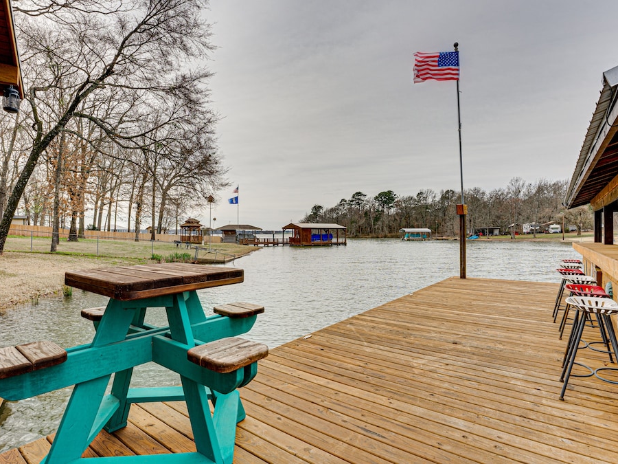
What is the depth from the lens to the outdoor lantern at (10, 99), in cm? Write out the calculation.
Edge pixels: (12, 85), (10, 113)
Physical size parallel to the image plane ~ 26.6 cm
Size in pixels = sqrt((12 - 10)**2 + (113 - 85)**2) = 28 px
Focal length ~ 330 px
Depth = focal length * physical size / size in pixels = 330 * 26.6 / 28 = 313.5 cm
